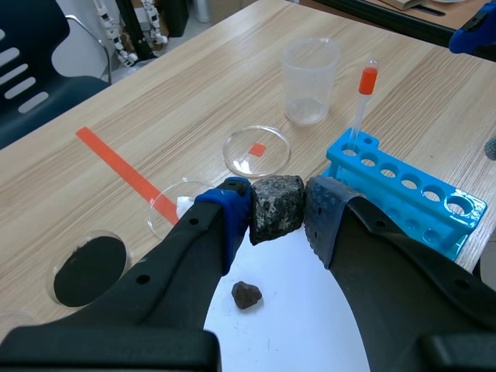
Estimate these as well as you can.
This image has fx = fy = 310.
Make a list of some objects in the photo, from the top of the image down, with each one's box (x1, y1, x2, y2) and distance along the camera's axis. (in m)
- dark blue chair: [0, 0, 111, 149], 0.978 m
- clear plastic cup: [282, 38, 339, 124], 0.437 m
- plastic pipette: [348, 59, 379, 150], 0.269 m
- orange tape strip: [359, 67, 378, 95], 0.261 m
- clear petri dish: [223, 126, 291, 177], 0.426 m
- orange tape strip: [76, 127, 178, 225], 0.381 m
- blue test tube rack: [323, 129, 487, 260], 0.273 m
- orange tape strip: [249, 143, 267, 157], 0.426 m
- clear petri dish: [147, 177, 214, 239], 0.391 m
- white paper sheet: [205, 229, 370, 372], 0.291 m
- clear petri dish: [46, 230, 132, 309], 0.332 m

